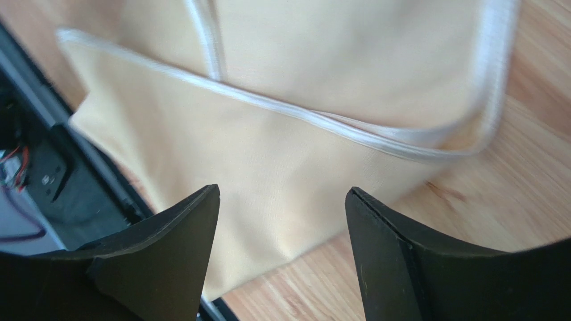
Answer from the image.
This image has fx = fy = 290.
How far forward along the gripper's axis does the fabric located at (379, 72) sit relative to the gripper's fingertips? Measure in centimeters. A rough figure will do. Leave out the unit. 6
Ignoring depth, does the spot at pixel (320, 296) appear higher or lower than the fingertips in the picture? lower
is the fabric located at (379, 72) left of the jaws no
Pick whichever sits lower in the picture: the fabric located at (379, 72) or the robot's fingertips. the robot's fingertips
